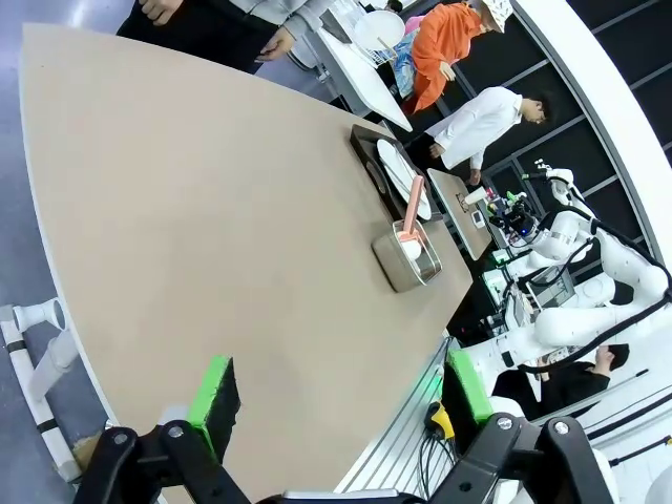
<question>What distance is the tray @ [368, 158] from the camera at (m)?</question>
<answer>Roughly 0.857m from the viewpoint.</answer>
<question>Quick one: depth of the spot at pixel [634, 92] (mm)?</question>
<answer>I'd say 3060mm.</answer>
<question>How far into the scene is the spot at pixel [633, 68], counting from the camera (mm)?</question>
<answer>Roughly 2993mm from the viewpoint.</answer>
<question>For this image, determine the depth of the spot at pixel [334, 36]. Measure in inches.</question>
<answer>Its depth is about 57.2in.</answer>
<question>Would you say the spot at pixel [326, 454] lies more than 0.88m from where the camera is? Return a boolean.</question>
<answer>false</answer>
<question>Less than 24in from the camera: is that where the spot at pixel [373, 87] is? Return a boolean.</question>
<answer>false</answer>
